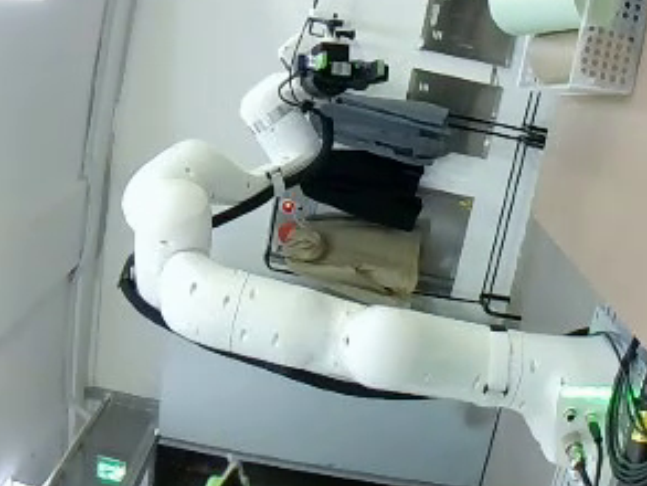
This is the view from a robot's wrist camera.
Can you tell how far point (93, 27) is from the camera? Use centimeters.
Point (93, 27) has a depth from the camera of 368.5 cm.
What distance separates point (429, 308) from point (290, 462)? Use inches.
distance from point (429, 308) to point (290, 462) is roughly 45.3 in
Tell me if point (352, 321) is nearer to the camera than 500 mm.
no
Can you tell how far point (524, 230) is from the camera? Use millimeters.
Measured from the camera, point (524, 230) is 4139 mm away.
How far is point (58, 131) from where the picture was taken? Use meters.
The camera is separated from point (58, 131) by 3.530 m.
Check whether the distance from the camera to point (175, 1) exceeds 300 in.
no
